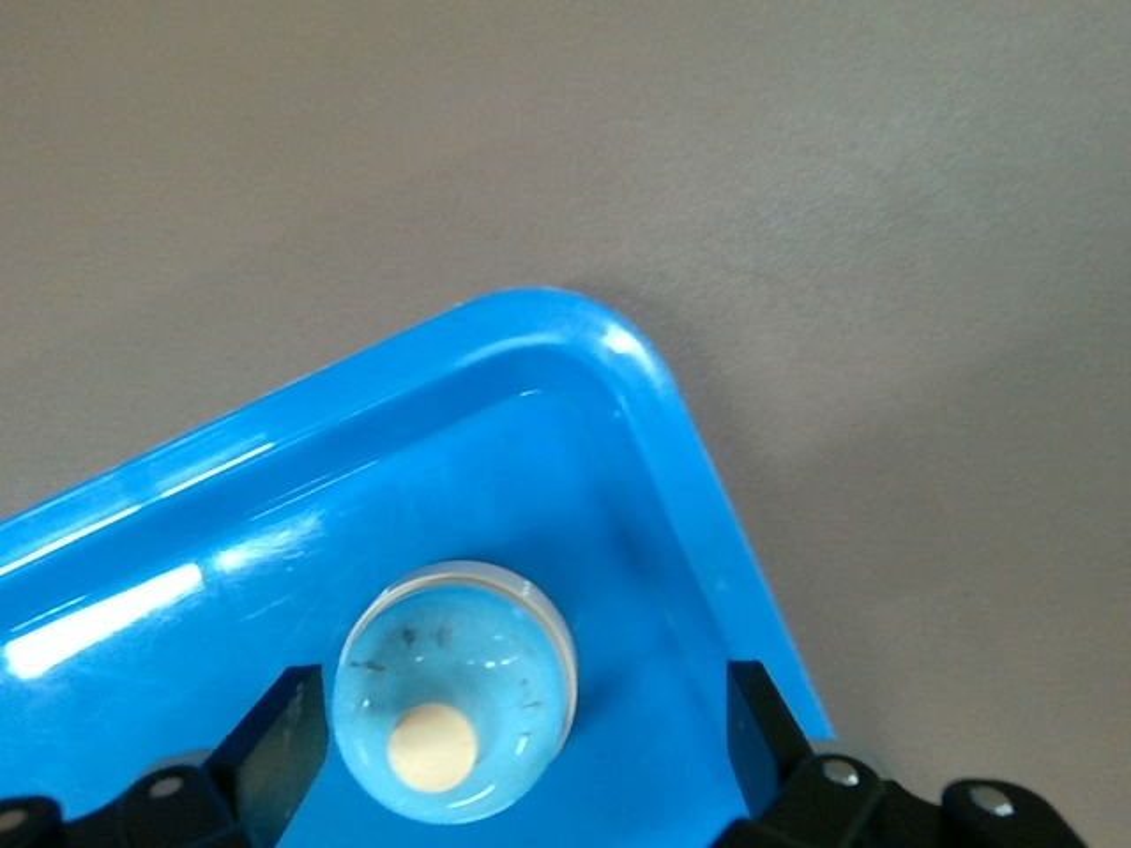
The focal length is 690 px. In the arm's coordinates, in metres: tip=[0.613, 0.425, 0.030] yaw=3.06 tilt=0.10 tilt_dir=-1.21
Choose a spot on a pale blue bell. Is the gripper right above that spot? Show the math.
Pale blue bell: pixel (455, 693)
Going straight down, the gripper lands at: (524, 675)
Offset right in the image ≈ -0.015 m
Offset up in the image ≈ 0.000 m
Image right, in the arm's axes = (cos(yaw), sin(yaw)) = (cos(3.06), sin(3.06)) = (-0.997, 0.082)
Image up, in the arm's axes = (-sin(yaw), cos(yaw)) = (-0.082, -0.997)
Move = offset right * image right + offset up * image up = -0.015 * (-0.997, 0.082) + 0.000 * (-0.082, -0.997) = (0.015, -0.001) m
New position = tip + move = (0.613, 0.425) + (0.015, -0.001) = (0.628, 0.424) m
Length of the move = sqrt(0.015^2 + (-0.001)^2) = 0.015 m
Lined up (within 0.02 m)? 0.015 < 0.02, so yes
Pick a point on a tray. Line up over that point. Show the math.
Tray: pixel (214, 513)
Going straight down, the gripper lands at: (524, 675)
Offset right in the image ≈ -0.082 m
Offset up in the image ≈ 0.038 m
Image right, in the arm's axes = (cos(yaw), sin(yaw)) = (cos(3.06), sin(3.06)) = (-0.997, 0.082)
Image up, in the arm's axes = (-sin(yaw), cos(yaw)) = (-0.082, -0.997)
Move = offset right * image right + offset up * image up = -0.082 * (-0.997, 0.082) + 0.038 * (-0.082, -0.997) = (0.079, -0.045) m
New position = tip + move = (0.613, 0.425) + (0.079, -0.045) = (0.692, 0.380) m
Length of the move = sqrt(0.079^2 + (-0.045)^2) = 0.091 m
Lined up before the move (within 0.02 m)? 0.091 >= 0.02, so no
